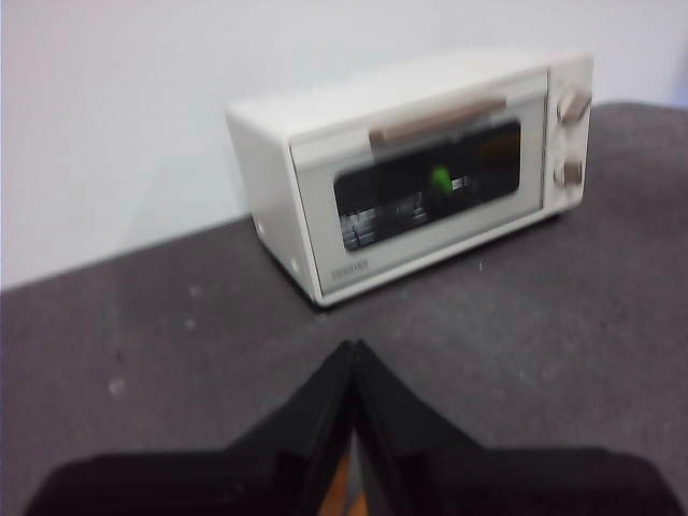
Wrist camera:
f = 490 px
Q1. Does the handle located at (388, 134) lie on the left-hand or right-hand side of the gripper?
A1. right

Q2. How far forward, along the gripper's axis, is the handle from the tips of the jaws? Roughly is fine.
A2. 0.34 metres

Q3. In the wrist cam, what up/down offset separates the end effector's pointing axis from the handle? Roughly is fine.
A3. 0.02 metres up

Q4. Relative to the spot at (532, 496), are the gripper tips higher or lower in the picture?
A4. higher

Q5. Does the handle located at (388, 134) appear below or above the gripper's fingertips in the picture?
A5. above

